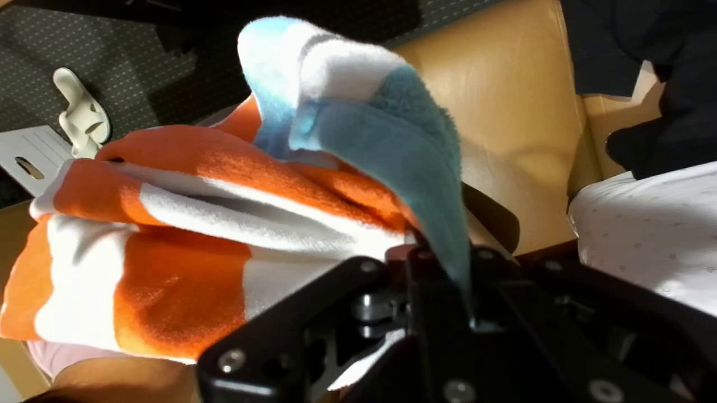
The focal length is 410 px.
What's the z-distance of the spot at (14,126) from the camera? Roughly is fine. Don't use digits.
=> sixty inches
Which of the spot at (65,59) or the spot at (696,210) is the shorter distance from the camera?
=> the spot at (696,210)
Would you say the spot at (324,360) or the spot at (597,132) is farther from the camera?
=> the spot at (597,132)
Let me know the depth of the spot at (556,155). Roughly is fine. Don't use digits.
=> thirty inches
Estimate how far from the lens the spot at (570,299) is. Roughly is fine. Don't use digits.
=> four inches
